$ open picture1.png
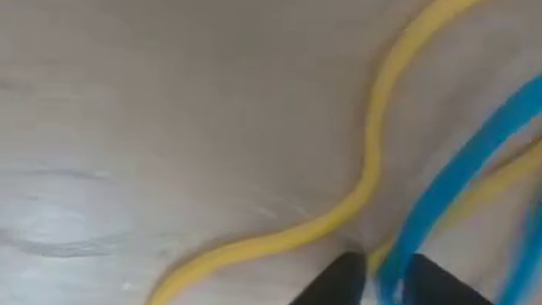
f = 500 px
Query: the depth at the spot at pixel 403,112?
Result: 73 millimetres
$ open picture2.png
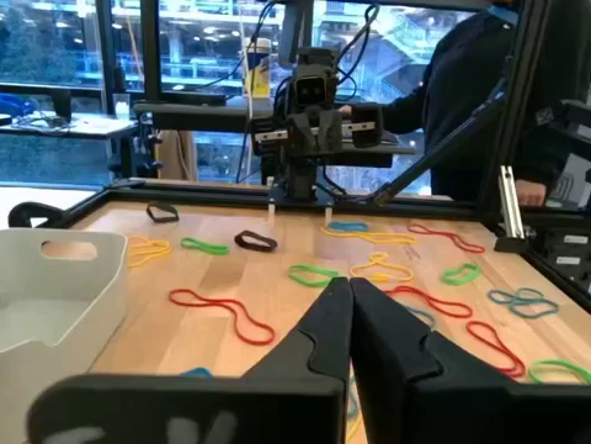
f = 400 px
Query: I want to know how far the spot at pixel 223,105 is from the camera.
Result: 1057 millimetres
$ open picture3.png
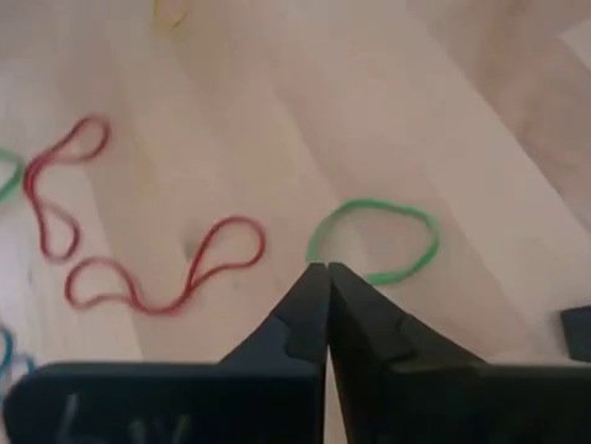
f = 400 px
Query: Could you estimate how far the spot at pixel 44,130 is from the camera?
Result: 292 millimetres
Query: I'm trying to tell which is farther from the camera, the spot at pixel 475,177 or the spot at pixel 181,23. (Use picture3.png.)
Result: The spot at pixel 181,23
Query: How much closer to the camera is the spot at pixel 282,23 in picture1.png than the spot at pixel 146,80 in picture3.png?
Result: 211 millimetres
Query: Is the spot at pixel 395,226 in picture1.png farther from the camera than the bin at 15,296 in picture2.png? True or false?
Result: False
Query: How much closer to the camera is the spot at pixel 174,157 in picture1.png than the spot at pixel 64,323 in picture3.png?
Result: 172 millimetres
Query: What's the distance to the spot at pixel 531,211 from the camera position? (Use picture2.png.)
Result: 735 millimetres
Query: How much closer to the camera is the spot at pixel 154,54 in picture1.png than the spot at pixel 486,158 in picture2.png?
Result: 669 millimetres
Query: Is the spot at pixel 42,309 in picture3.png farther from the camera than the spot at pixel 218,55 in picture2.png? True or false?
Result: False
